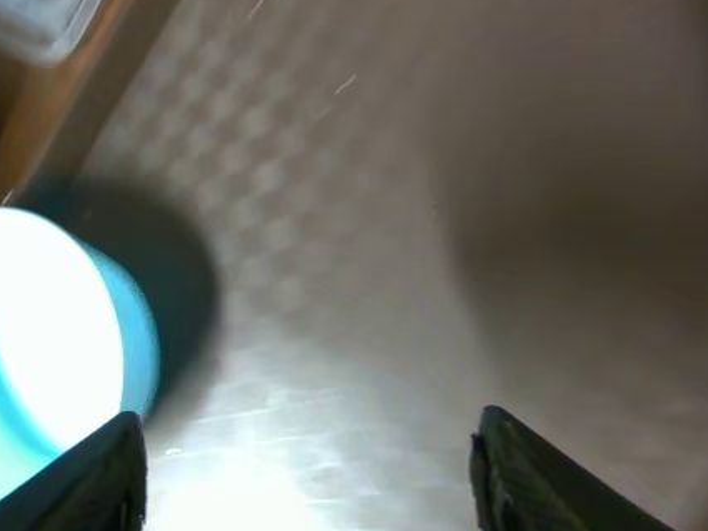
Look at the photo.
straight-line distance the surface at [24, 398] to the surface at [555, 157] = 24.3 centimeters.
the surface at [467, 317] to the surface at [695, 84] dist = 11.1 centimeters.
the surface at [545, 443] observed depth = 7.8 centimeters.
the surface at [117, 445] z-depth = 7.4 centimeters.
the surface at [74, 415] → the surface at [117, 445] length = 18.0 centimeters.
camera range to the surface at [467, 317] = 20.3 centimeters.
